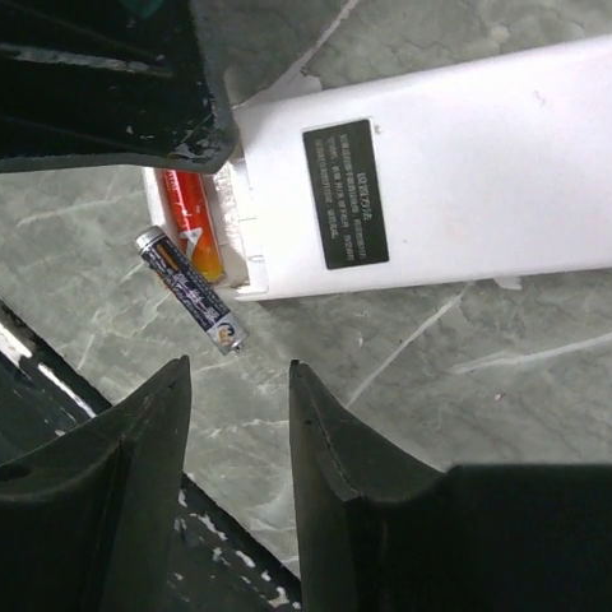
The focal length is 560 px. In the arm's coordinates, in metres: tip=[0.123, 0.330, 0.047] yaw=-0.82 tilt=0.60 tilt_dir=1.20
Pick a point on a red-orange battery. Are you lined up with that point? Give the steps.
Red-orange battery: at (182, 184)
Going straight down, the gripper lands at: (272, 325)
Offset right in the picture ≈ -0.024 m
Offset up in the picture ≈ 0.047 m
Picture right, in the arm's axes = (cos(yaw), sin(yaw)) = (cos(-0.82), sin(-0.82)) = (0.682, -0.731)
Picture up, in the arm's axes = (-sin(yaw), cos(yaw)) = (0.731, 0.682)
Move = offset right · picture right + offset up · picture up = -0.024 · (0.682, -0.731) + 0.047 · (0.731, 0.682) = (0.018, 0.050) m
New position = tip + move = (0.123, 0.330) + (0.018, 0.050) = (0.141, 0.380) m
Length of the move = √(0.018² + 0.050²) = 0.053 m
Lined up (within 0.02 m)? 0.053 ≥ 0.02, so no
